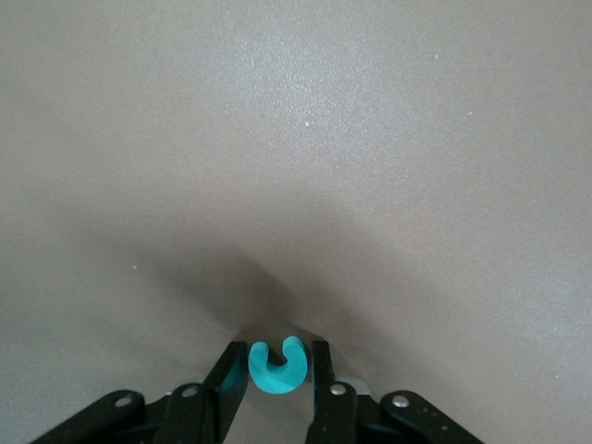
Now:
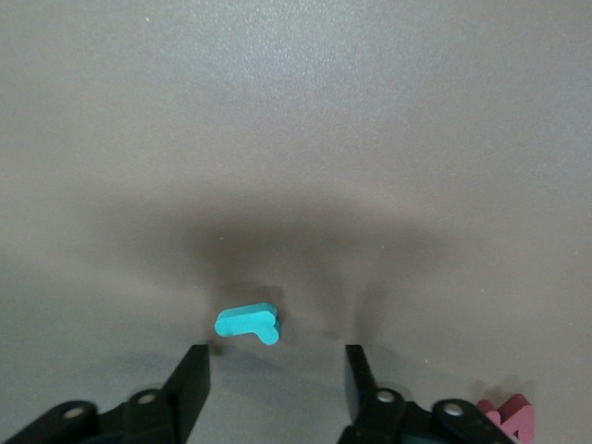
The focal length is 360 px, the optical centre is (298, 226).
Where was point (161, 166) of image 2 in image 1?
[101, 376]
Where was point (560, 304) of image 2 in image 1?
out of view
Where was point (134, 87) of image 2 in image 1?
[103, 311]
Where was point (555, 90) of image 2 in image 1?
hidden
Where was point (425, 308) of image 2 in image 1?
out of view
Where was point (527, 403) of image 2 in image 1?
out of view
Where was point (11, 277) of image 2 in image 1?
out of view
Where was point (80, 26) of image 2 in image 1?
[77, 255]
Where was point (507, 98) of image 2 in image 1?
hidden
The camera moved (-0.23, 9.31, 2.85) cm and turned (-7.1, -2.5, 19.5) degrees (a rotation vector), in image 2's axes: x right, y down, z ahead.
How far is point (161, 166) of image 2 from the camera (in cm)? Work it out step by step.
Match in image 1: (101, 376)
Lens distortion: small
Corrected for the turn = (101, 376) rotated by (7.1, 2.5, -19.5) degrees = (179, 374)
Shift in y = 374 - 166 = 208 px
Pixels from centre = 374 - 226 = 148 px
Depth = (focal length * move down - pixels from centre * move ahead) / shift = (360 * 9.31 - 148 * 2.85) / 208 = (3351.6 - 421.8) / 208 = 2929.8 / 208 = 14.1 cm
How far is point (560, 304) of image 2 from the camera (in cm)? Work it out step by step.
Match in image 1: out of view, so can't triangulate
Depth by eye: about 16.1 cm
